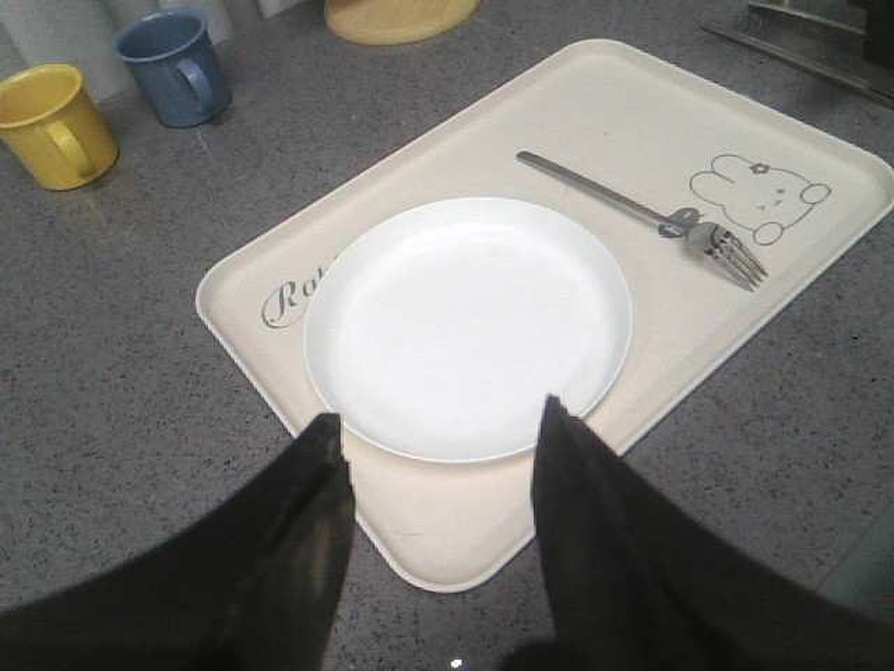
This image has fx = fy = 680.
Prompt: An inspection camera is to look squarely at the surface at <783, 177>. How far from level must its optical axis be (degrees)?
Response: 90

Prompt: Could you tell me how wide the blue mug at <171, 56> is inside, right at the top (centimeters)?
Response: 6.3

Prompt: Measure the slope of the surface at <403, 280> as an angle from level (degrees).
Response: 2

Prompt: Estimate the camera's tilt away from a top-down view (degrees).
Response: 37

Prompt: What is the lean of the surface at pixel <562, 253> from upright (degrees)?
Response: 61

